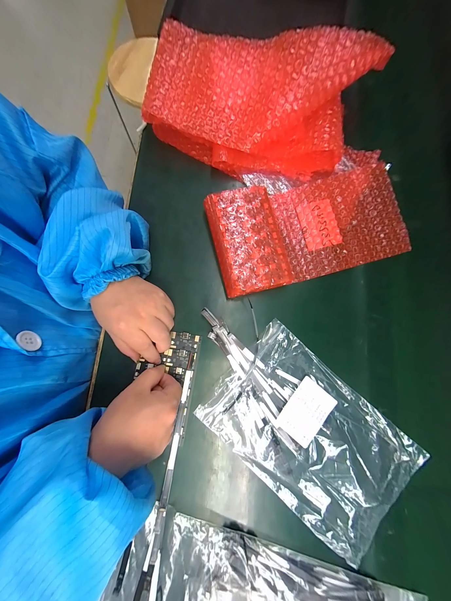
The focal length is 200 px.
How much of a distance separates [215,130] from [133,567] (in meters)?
0.537

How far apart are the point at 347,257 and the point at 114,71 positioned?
1.056 metres

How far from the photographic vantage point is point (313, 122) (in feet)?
0.910

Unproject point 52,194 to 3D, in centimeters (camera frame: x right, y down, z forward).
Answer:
(-18.1, -11.1, 20.5)

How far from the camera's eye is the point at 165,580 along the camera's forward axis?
203mm

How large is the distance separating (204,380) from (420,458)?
27.6 cm

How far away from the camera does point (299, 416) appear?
245 millimetres

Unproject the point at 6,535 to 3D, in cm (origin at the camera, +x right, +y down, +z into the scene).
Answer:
(-12.9, 13.8, 11.5)

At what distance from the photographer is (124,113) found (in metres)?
0.851

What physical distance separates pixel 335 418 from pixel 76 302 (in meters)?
0.344

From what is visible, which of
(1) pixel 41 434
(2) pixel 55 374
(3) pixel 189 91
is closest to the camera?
(1) pixel 41 434

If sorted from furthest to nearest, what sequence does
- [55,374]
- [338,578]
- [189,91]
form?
[189,91] → [338,578] → [55,374]

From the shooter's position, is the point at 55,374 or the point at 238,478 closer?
the point at 55,374

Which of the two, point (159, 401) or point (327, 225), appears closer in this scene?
point (159, 401)

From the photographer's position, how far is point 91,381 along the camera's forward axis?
24.6 centimetres

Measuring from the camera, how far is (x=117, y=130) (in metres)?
1.454

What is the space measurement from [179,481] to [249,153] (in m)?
0.440

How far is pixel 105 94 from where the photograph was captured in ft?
4.230

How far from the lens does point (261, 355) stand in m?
0.256

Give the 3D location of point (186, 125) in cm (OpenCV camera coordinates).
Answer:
(-5.5, -24.6, 27.3)

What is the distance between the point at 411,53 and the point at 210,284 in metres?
1.056

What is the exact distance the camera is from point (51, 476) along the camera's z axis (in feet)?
0.426
